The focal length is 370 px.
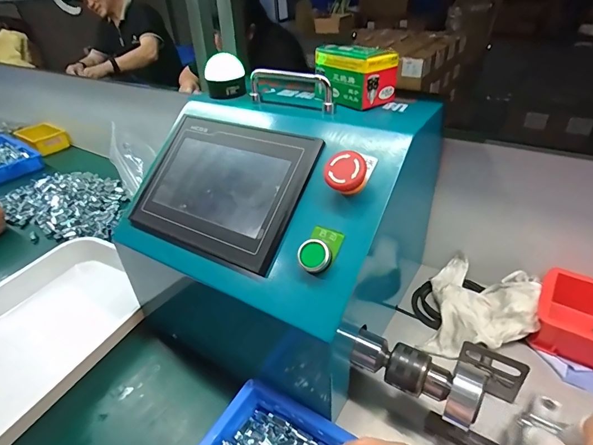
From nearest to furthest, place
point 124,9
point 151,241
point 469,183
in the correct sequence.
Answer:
point 151,241 < point 469,183 < point 124,9

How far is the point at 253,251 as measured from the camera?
358mm

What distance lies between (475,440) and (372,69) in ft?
1.226

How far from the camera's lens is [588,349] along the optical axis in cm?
42.9

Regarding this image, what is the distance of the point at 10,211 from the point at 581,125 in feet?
7.878

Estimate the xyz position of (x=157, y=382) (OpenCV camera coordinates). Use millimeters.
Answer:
(-176, 203, 468)

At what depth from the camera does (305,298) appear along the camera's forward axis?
0.327m

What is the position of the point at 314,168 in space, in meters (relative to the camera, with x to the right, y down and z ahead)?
(0.018, -0.053, 0.371)

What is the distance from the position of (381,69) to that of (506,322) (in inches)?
12.77

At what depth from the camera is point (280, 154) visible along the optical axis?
1.272 ft

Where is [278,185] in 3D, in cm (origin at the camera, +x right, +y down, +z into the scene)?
(-1.8, -3.7, 37.4)

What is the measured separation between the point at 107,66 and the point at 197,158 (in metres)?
1.716

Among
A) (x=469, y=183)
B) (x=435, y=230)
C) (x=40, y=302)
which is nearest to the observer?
(x=469, y=183)

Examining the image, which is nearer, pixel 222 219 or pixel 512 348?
pixel 222 219

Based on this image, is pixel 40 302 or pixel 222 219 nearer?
pixel 222 219

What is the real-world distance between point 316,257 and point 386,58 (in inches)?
8.78

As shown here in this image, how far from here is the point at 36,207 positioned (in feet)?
2.701

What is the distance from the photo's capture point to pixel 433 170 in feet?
1.608

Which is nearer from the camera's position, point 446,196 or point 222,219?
point 222,219

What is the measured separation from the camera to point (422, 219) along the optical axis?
539 mm

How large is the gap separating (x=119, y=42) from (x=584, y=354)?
7.922 feet

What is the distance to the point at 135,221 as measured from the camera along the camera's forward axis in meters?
0.437

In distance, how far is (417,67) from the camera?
6.289 ft
